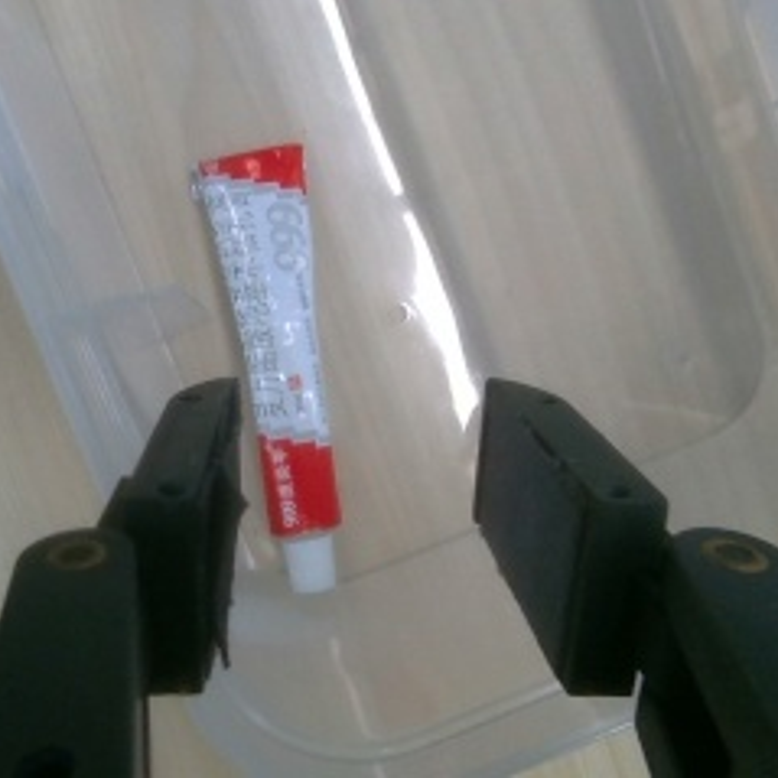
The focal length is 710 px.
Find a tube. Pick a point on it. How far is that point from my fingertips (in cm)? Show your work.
Where the fingertips would meet: pixel (350, 441), depth ≈ 11.2 cm
Tube: pixel (252, 183), depth ≈ 20.1 cm
Ahead = object depth − fingertip depth = 20.1 − 11.2 = 8.9 cm
Right of the fingertips ≈ -2.1 cm
Down from the fingertips ≈ -6.7 cm
Total distance = √(ahead² + right² + down²) = √(8.9² + (-2.1)² + (-6.7)²) = 11.3 cm
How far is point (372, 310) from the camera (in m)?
0.216
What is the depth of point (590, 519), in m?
0.072
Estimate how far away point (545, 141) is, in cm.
21.4
